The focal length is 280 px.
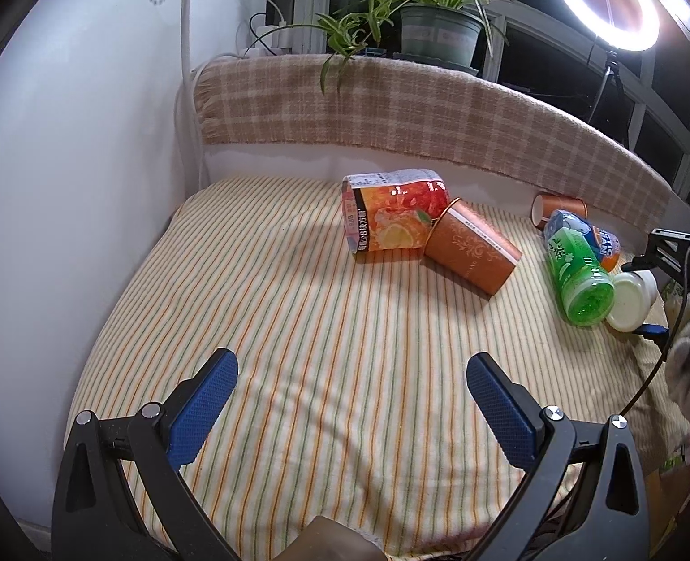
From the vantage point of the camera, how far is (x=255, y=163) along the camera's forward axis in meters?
0.39

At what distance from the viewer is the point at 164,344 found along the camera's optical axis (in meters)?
0.19

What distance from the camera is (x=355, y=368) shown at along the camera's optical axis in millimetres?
189

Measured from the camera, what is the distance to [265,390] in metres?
0.17

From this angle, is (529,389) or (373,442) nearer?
(373,442)

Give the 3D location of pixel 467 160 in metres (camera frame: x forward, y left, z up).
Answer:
(0.339, -0.174, 0.170)

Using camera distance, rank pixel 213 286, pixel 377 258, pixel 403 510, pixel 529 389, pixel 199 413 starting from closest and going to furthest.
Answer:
pixel 199 413 → pixel 403 510 → pixel 529 389 → pixel 213 286 → pixel 377 258

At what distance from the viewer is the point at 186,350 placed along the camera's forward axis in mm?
188

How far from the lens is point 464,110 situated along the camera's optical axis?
29.0cm

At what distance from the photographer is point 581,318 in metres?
0.21

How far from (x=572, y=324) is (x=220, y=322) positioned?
0.35 m

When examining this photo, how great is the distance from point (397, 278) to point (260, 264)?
134 mm

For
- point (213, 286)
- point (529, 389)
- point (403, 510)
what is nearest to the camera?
point (403, 510)

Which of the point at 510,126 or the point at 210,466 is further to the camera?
the point at 510,126

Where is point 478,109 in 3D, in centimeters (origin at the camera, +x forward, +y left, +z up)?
(28.3, -17.7, 22.7)

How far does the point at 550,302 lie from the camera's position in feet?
0.81

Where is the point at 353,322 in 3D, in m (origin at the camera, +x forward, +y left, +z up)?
(0.217, -0.007, -0.033)

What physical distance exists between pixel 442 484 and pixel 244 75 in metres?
0.49

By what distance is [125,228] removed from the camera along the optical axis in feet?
0.87

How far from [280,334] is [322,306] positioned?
1.71 inches

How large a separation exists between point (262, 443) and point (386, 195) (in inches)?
8.52

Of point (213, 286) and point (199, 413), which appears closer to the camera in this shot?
point (199, 413)

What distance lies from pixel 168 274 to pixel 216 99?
0.897 ft
